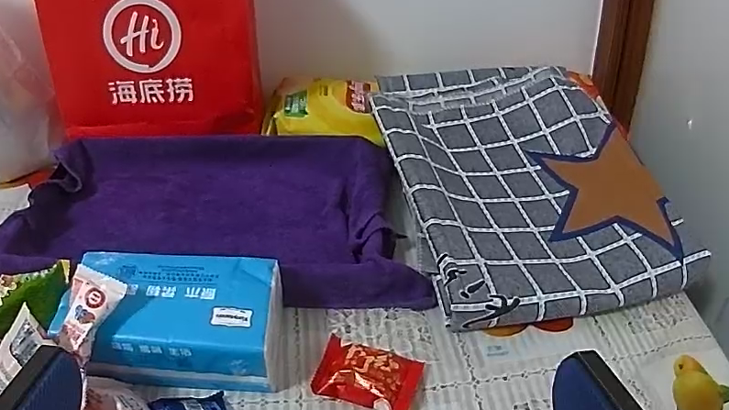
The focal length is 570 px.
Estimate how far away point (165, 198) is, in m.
0.562
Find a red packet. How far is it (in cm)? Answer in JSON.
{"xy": [370, 376], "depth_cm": 35.8}
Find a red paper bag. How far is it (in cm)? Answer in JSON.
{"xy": [146, 7], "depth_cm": 52.3}
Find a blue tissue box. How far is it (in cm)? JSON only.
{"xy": [196, 318], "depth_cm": 35.7}
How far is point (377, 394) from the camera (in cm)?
35.2
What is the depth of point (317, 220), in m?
0.522
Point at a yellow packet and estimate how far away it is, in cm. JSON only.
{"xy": [303, 107], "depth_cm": 62.3}
